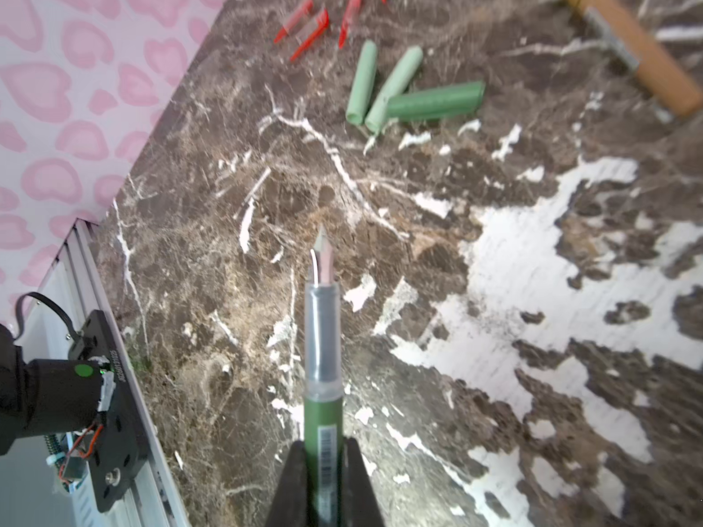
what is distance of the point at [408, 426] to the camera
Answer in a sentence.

I'd estimate 7 inches.

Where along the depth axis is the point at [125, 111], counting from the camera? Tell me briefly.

17 inches from the camera.

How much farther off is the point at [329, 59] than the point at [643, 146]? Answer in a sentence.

It's 5 inches farther away.

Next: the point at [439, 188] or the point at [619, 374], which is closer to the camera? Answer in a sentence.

Pretty sure it's the point at [619, 374].

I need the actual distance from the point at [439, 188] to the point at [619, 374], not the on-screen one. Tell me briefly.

Roughly 5 inches.

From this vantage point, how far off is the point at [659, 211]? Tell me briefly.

6 inches.

